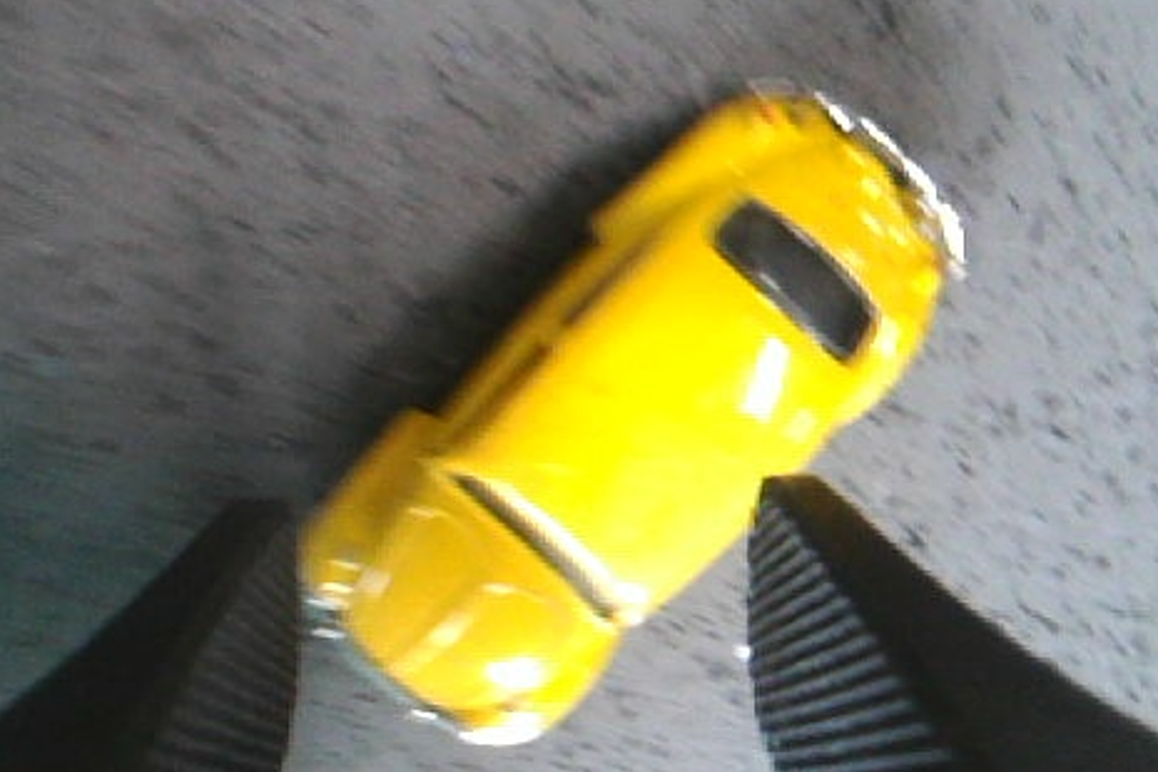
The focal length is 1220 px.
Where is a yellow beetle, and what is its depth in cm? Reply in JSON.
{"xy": [748, 297], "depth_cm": 16.2}
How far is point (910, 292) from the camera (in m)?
0.173
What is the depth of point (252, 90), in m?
0.206
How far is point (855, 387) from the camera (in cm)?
16.9
